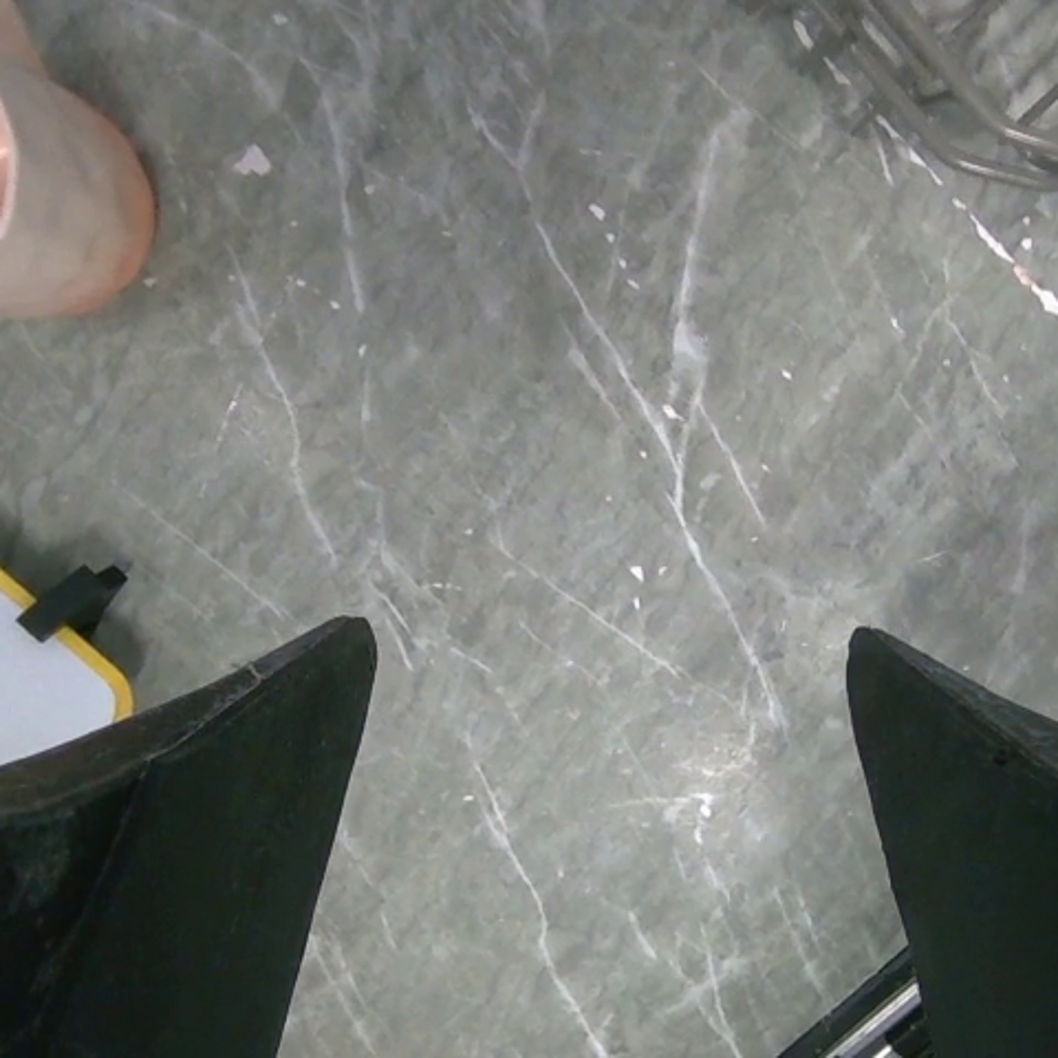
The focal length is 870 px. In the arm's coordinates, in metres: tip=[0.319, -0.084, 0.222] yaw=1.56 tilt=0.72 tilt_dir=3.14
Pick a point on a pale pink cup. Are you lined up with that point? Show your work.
Pale pink cup: pixel (14, 186)
Where the gripper would land if it went straight down: (629, 502)
Offset right in the picture ≈ -0.181 m
Offset up in the picture ≈ 0.105 m
Picture right, in the arm's axes = (cos(yaw), sin(yaw)) = (cos(1.56), sin(1.56)) = (0.011, 1.000)
Picture up, in the arm's axes = (-sin(yaw), cos(yaw)) = (-1.000, 0.011)
Move = offset right × picture right + offset up × picture up = -0.181 × (0.011, 1.000) + 0.105 × (-1.000, 0.011) = (-0.107, -0.180) m
Target = tip + move = (0.319, -0.084) + (-0.107, -0.180) = (0.212, -0.264) m
Distance to move = √((-0.107)² + (-0.180)²) = 0.209 m
Lined up (within 0.02 m)? 0.209 ≥ 0.02, so no
